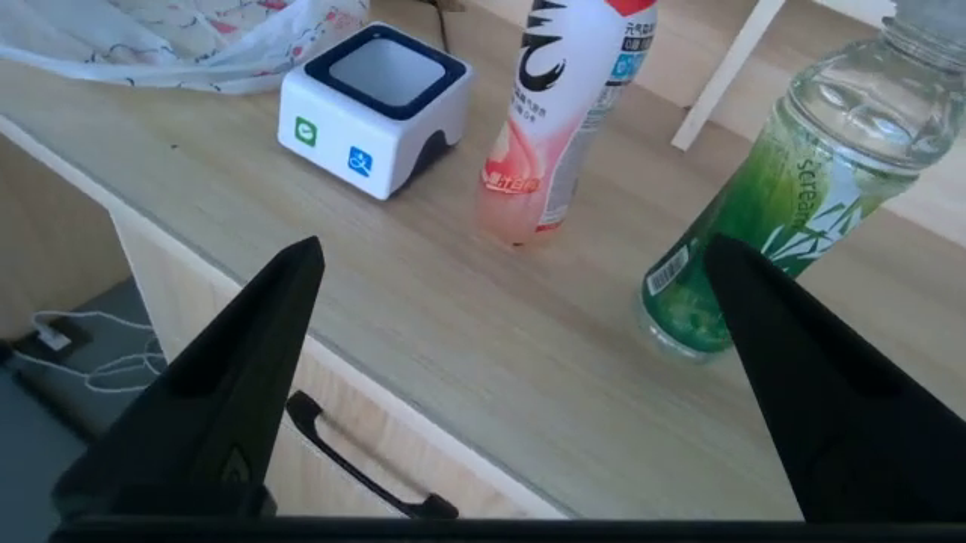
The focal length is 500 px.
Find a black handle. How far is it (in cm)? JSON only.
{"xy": [427, 507], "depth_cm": 31.7}
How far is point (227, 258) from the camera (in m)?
0.306
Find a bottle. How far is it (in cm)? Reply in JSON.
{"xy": [861, 128], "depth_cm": 19.7}
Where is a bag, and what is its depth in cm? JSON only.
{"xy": [219, 46], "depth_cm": 44.2}
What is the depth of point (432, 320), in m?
0.308
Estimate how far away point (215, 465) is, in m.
0.072
